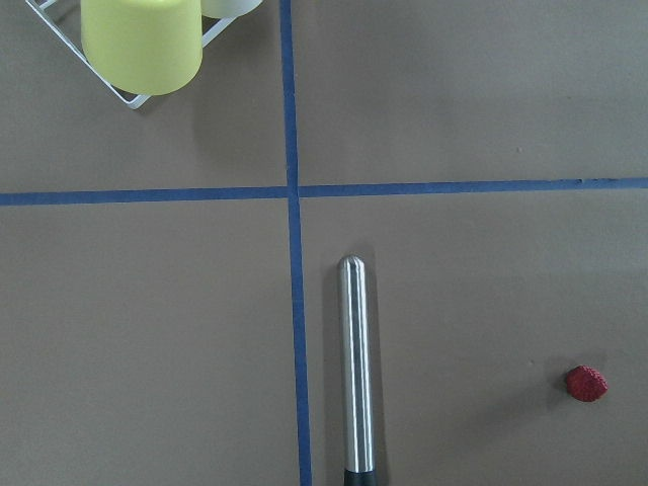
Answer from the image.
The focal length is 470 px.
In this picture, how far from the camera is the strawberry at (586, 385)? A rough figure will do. approximately 40 centimeters
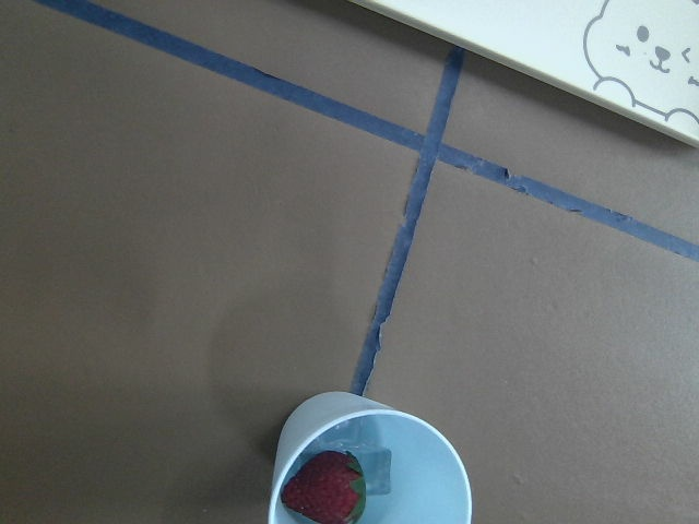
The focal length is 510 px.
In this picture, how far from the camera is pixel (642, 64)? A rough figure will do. approximately 32 centimeters
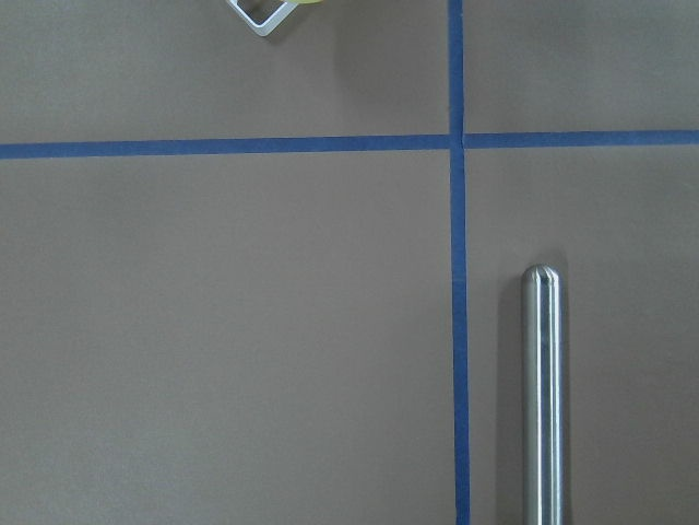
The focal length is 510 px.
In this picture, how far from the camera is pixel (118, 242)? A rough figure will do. approximately 34 centimeters
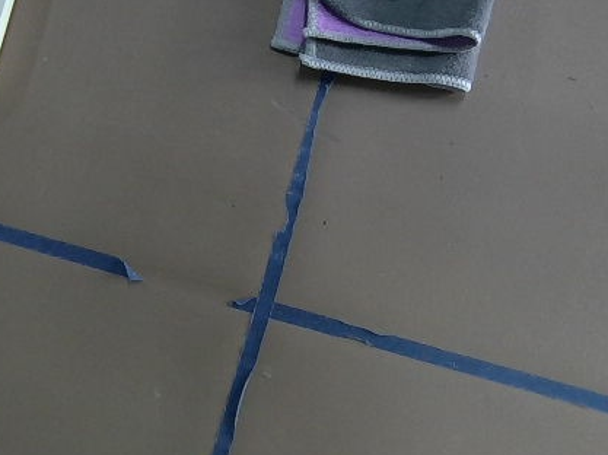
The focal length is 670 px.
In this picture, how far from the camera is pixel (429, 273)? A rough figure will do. approximately 39 centimeters
